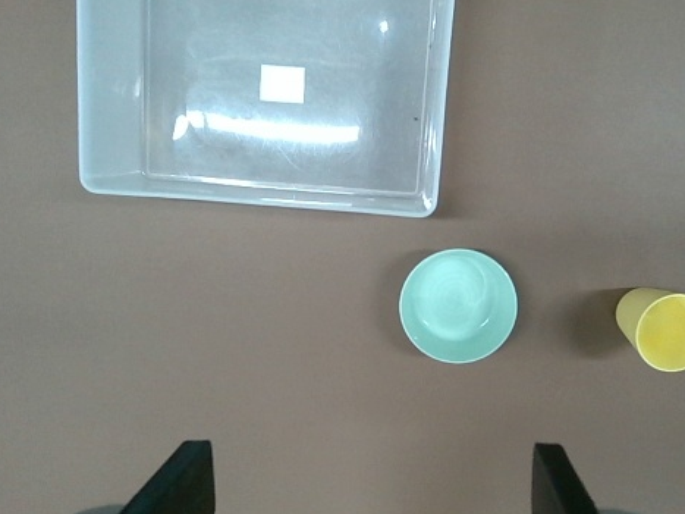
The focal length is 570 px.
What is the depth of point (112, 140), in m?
0.545
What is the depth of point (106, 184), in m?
0.530
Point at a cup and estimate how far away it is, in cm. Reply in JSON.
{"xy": [669, 325], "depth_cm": 57.1}
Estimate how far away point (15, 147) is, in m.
0.594
